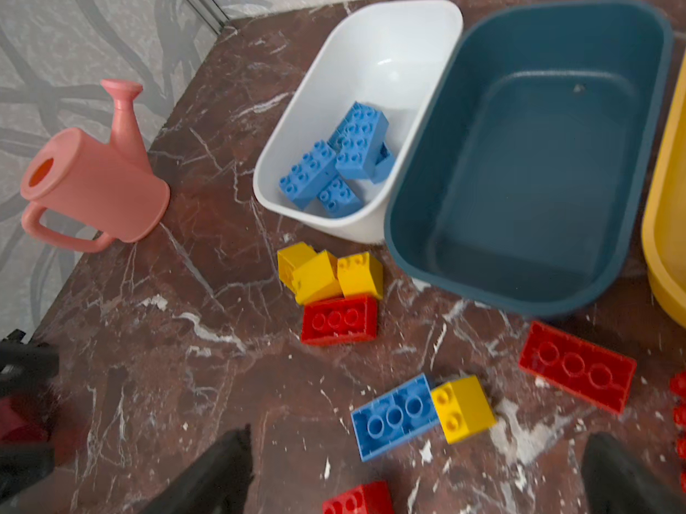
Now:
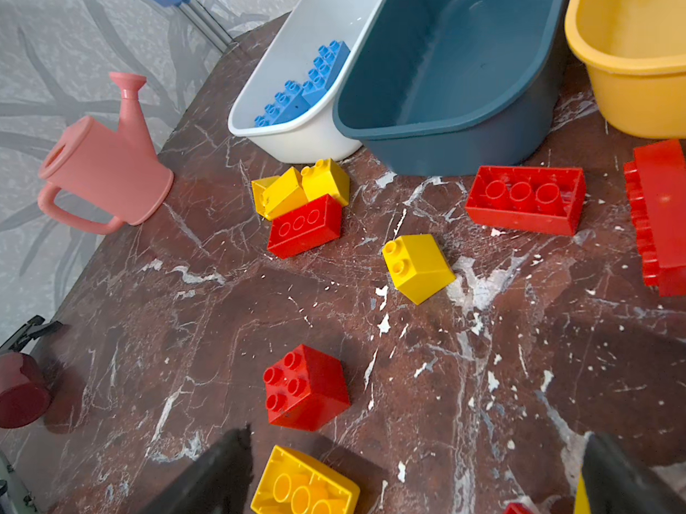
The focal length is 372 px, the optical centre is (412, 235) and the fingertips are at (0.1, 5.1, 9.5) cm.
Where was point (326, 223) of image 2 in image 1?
[366, 330]
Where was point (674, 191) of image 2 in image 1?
out of view
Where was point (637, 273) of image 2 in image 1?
[674, 470]
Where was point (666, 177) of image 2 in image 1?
out of view
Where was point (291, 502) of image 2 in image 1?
out of view
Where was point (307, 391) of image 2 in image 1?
out of view
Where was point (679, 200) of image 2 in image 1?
out of view
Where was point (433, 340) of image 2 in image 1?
[477, 483]
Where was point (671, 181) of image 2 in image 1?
out of view
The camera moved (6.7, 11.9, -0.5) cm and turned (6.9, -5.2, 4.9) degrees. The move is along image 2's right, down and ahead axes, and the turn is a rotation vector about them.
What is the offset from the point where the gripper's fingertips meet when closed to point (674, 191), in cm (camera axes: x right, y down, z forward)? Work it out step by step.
Same point in image 1: out of view, so can't triangulate
Depth by eye ≈ 16.9 cm
Right of the camera = (x - centre x) * depth / focal length = (674 - 412) * 16.9 / 372 = 11.9 cm
Down from the camera = (y - centre y) * depth / focal length = (191 - 235) * 16.9 / 372 = -2.0 cm
From the fingertips = (right, down, depth) - fingertips = (11.9, -2.0, 16.9) - (0.1, 5.1, 9.5) = (11.8, -7.1, 7.4) cm
If I closed now, would that point be between the fingertips? no
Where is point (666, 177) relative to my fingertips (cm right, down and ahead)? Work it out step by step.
Same point in image 1: out of view, so can't triangulate
Depth by eye ≈ 17.5 cm
Right of the camera ≈ 12.0 cm
Down from the camera ≈ -2.5 cm
From the fingertips = (right, down, depth) - fingertips = (12.0, -2.5, 17.5) - (0.1, 5.1, 9.5) = (11.9, -7.6, 8.0) cm
If I closed now, would that point be between the fingertips? no
